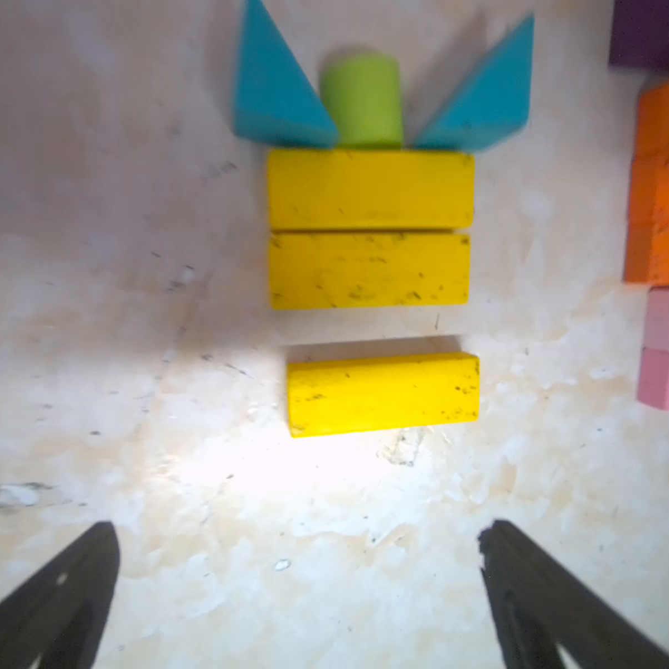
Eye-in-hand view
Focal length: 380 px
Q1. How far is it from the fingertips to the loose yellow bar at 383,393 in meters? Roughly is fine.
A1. 0.09 m, roughly.

